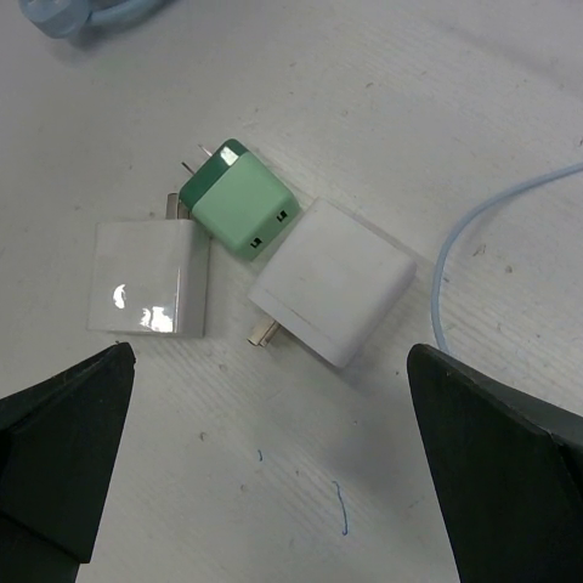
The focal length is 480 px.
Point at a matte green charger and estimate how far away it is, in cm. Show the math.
Pixel: (233, 194)
Opposite edges: (202, 166), (276, 236)
Size in pixels = sqrt((276 - 202)^2 + (236 - 166)^2) = 102 px
Physical size: about 4.9 cm
Depth = focal length * physical size / size in pixels = 480 * 4.9 / 102 = 23.1 cm
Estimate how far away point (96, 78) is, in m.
0.29
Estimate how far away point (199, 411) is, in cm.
24.2
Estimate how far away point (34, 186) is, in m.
0.29
